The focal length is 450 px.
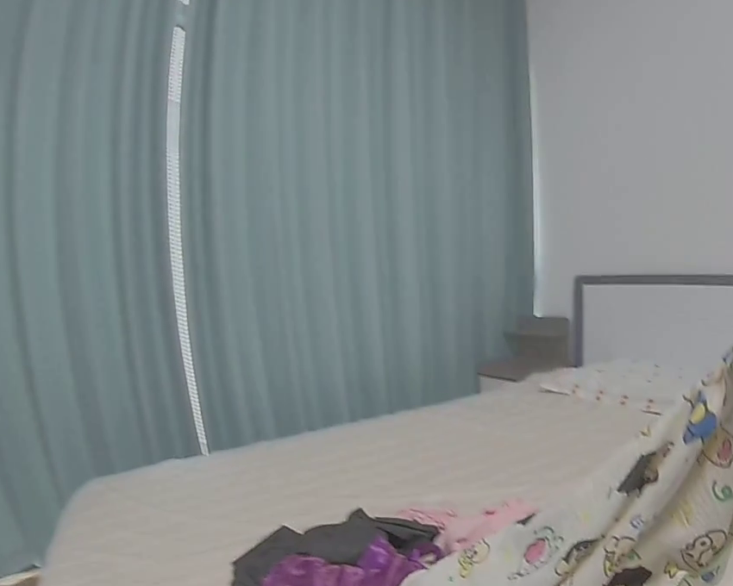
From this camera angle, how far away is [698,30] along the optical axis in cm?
134.8

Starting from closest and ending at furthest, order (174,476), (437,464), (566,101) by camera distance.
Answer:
1. (437,464)
2. (174,476)
3. (566,101)

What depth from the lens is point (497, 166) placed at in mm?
2128

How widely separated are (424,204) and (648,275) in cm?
99.0

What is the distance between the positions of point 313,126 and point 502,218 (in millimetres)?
982

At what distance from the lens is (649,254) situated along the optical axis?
1.584 m

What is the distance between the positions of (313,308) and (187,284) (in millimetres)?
461

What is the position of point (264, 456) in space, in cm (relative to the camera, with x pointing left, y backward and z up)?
(29.8, -120.1, -43.6)

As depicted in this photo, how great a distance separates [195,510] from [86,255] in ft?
3.147

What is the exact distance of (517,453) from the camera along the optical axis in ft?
3.281

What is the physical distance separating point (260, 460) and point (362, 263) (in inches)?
35.89

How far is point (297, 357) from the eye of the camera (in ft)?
5.600

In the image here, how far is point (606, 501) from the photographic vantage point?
272 millimetres

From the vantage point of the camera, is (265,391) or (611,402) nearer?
(611,402)

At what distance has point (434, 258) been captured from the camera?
1.985m

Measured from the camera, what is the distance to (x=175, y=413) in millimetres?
1500

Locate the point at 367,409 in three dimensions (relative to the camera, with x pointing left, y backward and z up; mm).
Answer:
(4, -1811, -473)

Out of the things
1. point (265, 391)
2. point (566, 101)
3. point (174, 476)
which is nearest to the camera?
point (174, 476)

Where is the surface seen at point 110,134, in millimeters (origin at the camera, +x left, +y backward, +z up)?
(859, -1463, 548)

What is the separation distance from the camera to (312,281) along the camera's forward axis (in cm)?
174.7

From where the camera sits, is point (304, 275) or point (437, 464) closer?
point (437, 464)

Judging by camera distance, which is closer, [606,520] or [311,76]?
[606,520]

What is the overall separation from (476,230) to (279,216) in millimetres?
907
